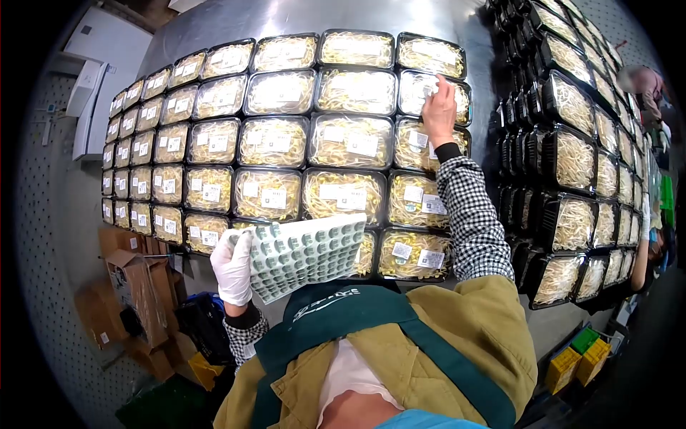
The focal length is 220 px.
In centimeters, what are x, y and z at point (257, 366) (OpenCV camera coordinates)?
(-13.4, 20.6, 23.3)

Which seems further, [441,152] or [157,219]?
[157,219]

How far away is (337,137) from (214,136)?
0.329 meters

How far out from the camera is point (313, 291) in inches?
21.52

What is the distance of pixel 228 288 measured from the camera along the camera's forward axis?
0.884ft

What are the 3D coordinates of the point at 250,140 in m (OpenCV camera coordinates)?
(-0.248, -0.183, 0.461)

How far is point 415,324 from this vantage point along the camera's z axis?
0.859 ft

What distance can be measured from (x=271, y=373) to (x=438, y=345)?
0.214m

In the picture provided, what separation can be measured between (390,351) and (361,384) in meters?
0.049

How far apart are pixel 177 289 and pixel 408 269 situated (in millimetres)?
2040

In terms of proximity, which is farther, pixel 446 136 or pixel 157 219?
pixel 157 219

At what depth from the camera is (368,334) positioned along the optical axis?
0.244 metres

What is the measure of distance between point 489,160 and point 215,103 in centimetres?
79.7

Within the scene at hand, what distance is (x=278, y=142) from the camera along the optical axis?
0.459 metres

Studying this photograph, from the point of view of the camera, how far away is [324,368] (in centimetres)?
20.9

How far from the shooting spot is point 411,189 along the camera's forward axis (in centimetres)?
46.7

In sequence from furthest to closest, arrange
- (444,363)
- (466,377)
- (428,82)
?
(428,82) → (444,363) → (466,377)

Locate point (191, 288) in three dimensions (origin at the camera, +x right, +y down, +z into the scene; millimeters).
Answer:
(-1575, 684, 1627)

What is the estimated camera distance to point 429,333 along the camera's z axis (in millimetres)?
236

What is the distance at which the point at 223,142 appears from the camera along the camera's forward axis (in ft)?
1.517

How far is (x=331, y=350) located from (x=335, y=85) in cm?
51.3

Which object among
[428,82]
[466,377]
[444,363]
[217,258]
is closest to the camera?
[466,377]

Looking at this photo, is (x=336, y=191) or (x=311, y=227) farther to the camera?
(x=336, y=191)
